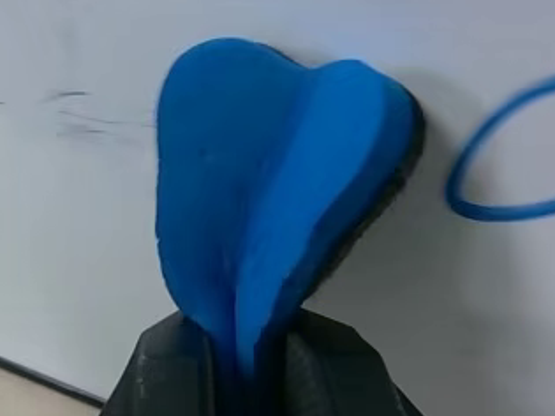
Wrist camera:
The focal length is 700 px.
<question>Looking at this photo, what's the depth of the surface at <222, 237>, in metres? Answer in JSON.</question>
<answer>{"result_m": 0.092}</answer>
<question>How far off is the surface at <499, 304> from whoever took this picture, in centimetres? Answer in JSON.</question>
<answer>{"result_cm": 11.1}</answer>
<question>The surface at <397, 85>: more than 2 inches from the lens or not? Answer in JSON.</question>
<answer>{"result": true}</answer>
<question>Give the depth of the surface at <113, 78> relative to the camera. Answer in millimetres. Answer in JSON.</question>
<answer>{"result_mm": 117}</answer>
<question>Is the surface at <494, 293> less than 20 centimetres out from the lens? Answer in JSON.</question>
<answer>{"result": true}</answer>
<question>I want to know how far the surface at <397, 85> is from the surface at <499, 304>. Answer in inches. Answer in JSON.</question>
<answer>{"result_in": 1.6}</answer>
